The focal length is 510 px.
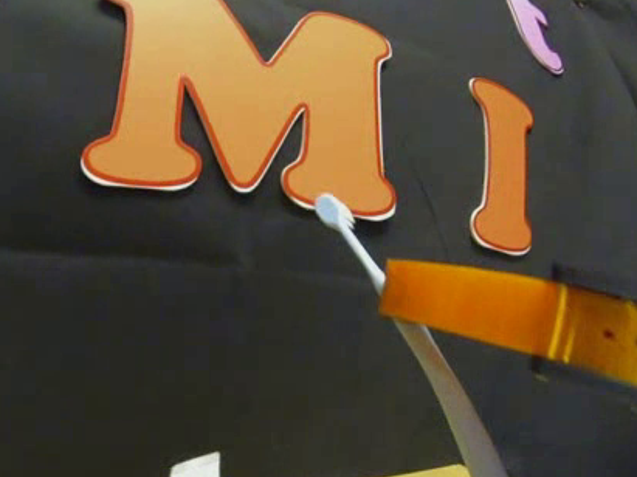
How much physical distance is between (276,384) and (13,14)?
0.59 metres

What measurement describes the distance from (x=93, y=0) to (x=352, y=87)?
336 mm

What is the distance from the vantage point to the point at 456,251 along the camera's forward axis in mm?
736

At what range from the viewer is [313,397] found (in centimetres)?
61.0

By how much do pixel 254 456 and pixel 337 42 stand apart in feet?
2.06

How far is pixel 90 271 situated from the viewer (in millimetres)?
468

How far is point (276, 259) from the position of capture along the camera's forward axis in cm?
58.1

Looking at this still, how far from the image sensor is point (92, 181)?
1.554 ft

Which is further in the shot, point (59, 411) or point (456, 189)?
point (456, 189)

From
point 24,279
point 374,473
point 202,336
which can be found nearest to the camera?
point 24,279

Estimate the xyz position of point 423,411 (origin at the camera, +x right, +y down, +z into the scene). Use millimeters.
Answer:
(178, 279, 718)

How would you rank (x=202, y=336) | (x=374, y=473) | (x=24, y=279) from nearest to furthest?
(x=24, y=279)
(x=202, y=336)
(x=374, y=473)

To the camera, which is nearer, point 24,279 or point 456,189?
point 24,279

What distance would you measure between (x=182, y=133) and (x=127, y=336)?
262 mm

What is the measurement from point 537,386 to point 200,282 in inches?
28.88

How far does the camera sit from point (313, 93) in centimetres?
61.6

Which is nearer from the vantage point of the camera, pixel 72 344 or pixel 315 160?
pixel 72 344

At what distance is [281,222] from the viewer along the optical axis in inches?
23.06

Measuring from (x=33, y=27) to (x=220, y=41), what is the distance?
21.2 centimetres

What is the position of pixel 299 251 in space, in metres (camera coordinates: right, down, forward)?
(-0.022, 0.018, 0.598)

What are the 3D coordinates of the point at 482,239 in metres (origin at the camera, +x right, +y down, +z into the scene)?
(0.261, -0.014, 0.756)

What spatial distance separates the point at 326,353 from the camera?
0.62m

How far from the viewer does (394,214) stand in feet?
2.23
